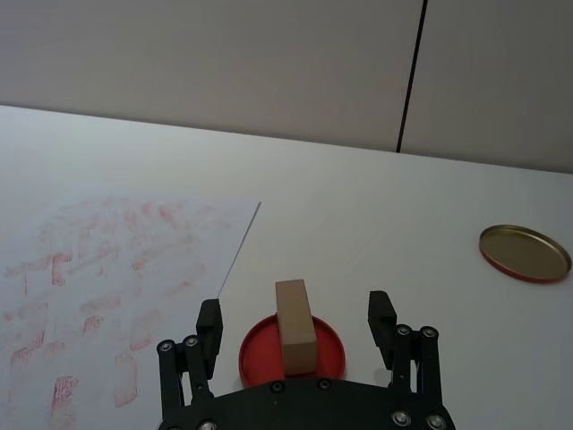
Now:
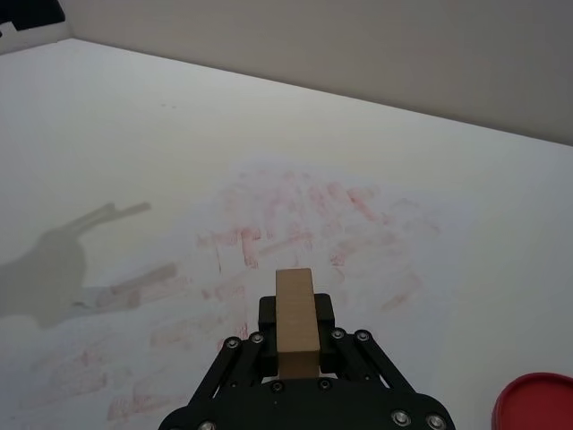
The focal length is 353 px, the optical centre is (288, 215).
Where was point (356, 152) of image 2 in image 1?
[174, 174]
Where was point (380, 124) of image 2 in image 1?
[202, 146]
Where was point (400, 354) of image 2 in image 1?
[177, 325]
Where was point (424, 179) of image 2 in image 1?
[228, 188]
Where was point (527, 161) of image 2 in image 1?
[314, 162]
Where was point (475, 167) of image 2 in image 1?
[272, 172]
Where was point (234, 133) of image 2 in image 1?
[60, 172]
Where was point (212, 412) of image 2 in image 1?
on the gripper
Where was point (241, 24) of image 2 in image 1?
[68, 69]
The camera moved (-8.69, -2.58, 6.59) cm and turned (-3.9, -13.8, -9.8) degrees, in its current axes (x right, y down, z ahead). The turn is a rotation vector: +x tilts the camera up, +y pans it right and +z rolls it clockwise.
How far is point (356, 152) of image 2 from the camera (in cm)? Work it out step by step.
Match in image 1: (174, 174)
Lens distortion: small
Without the rotation = (174, 174) rotated by (3.9, 13.8, 9.8) degrees = (272, 141)
Parallax in x = 272 - 356 = -84 px
Pixels from centre = 272 - 288 = -16 px
Depth = (focal length * move right - pixels from centre * move ahead) / parallax = (353 * (-8.69) - (-16) * 6.59) / (-84) = (-3067.57 - (-105.44)) / (-84) = -2962.13 / (-84) = 35.3 cm
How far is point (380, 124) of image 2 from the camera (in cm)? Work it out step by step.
Match in image 1: (202, 146)
Lens distortion: small
Without the rotation = (202, 146) rotated by (3.9, 13.8, 9.8) degrees = (302, 116)
Parallax in x = 302 - 380 = -78 px
Pixels from centre = 302 - 288 = 14 px
Depth = (focal length * move right - pixels from centre * move ahead) / parallax = (353 * (-8.69) - 14 * 6.59) / (-78) = (-3067.57 - 92.26) / (-78) = -3159.83 / (-78) = 40.5 cm
